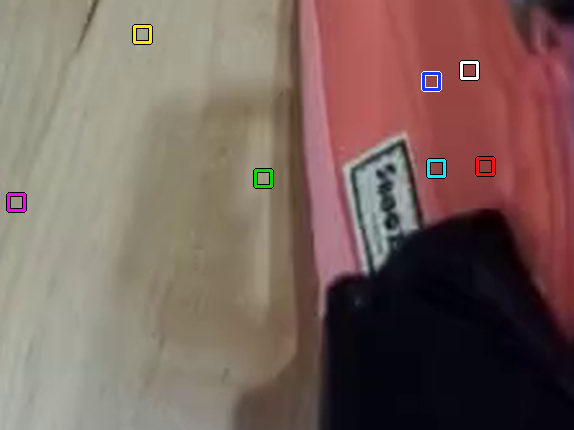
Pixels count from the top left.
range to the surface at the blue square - 0.21 m
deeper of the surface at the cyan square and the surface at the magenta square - the surface at the magenta square
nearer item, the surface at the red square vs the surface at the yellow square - the surface at the red square
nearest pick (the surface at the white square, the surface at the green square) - the surface at the white square
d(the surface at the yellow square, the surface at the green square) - 0.07 m
